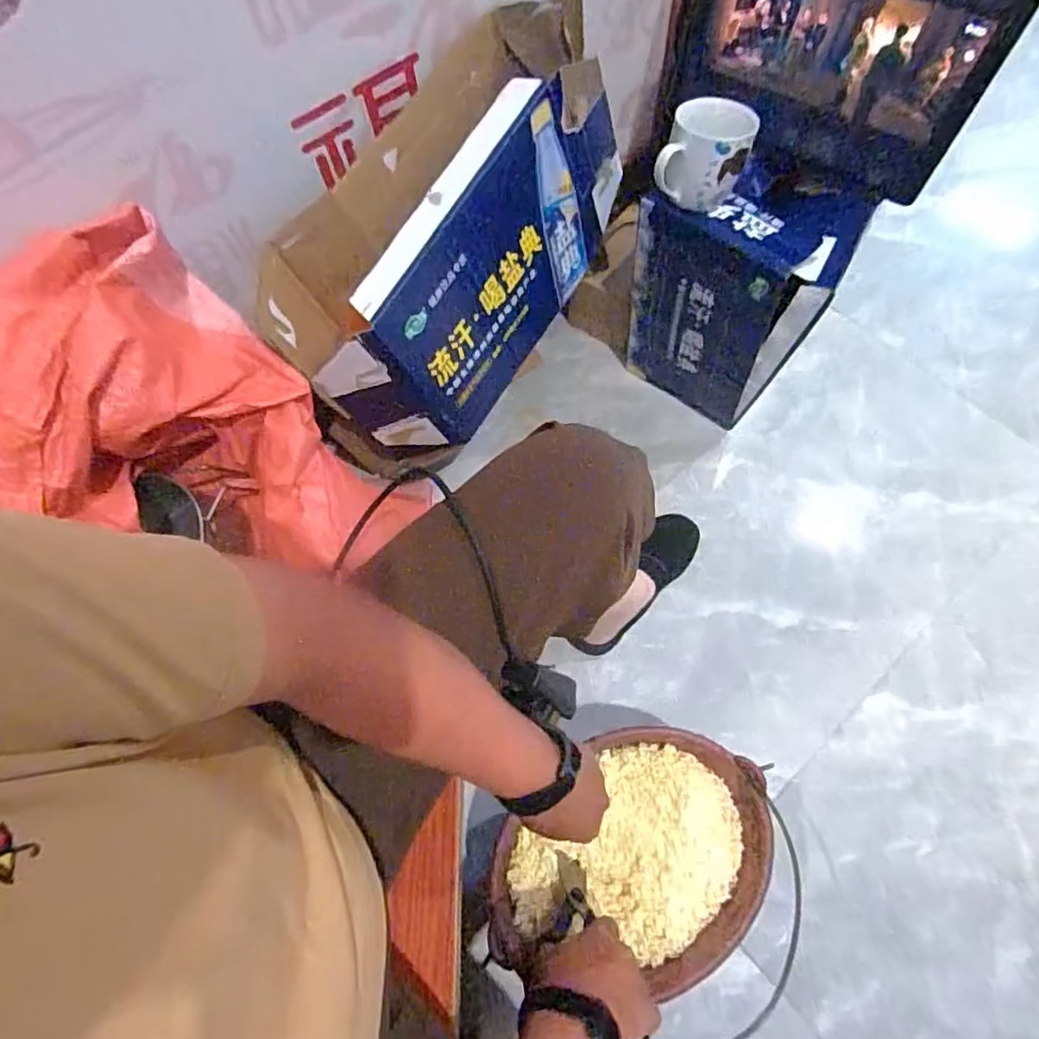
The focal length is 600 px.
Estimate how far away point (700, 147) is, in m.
0.605
